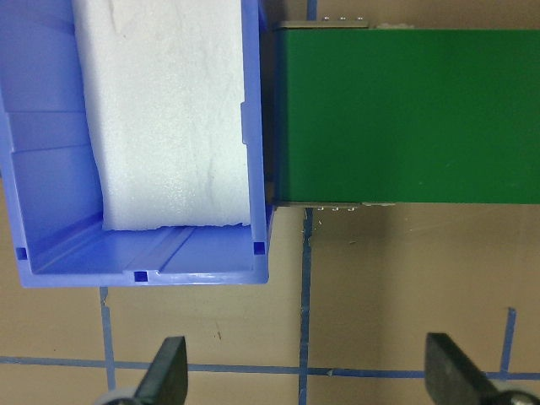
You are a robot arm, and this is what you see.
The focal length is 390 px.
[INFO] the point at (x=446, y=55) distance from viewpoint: 33.2 cm.
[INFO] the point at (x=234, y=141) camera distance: 39.0 cm.
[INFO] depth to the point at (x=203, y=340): 47.7 cm.
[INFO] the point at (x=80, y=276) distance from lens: 31.4 cm.
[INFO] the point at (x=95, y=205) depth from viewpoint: 40.8 cm.
